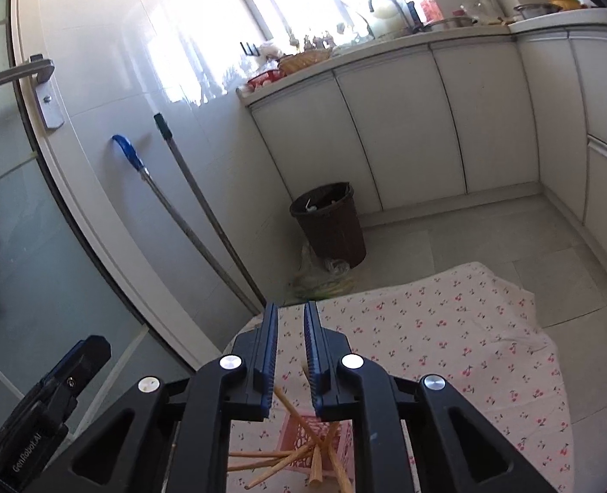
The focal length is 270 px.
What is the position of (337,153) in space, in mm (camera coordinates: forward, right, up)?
(1067, 147, 389)

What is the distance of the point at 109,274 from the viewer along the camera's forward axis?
350mm

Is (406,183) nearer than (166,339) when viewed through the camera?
No

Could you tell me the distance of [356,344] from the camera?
1.431 feet

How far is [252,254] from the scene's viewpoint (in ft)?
3.009

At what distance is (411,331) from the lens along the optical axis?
16.17 inches

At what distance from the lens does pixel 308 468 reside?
206mm

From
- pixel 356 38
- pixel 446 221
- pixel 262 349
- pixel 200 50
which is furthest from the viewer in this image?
pixel 356 38

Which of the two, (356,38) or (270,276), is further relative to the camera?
(356,38)

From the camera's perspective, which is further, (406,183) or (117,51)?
(406,183)

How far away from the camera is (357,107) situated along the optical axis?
3.046 feet

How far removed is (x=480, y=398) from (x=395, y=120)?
0.965 meters

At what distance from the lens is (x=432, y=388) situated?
6.6cm

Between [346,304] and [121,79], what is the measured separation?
81.0cm

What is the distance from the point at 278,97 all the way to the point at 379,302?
0.913m

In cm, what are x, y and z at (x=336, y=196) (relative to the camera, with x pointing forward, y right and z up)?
(111.0, 14.1, 21.0)

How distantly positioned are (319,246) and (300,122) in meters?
0.522

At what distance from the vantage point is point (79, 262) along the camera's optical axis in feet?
1.034

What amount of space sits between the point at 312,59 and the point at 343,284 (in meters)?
0.949

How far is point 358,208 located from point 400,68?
0.650 metres

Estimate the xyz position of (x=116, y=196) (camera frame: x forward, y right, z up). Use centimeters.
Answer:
(47.6, -41.4, 11.3)

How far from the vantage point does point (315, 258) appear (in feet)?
3.487

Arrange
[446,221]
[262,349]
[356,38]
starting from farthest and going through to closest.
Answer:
[356,38]
[446,221]
[262,349]
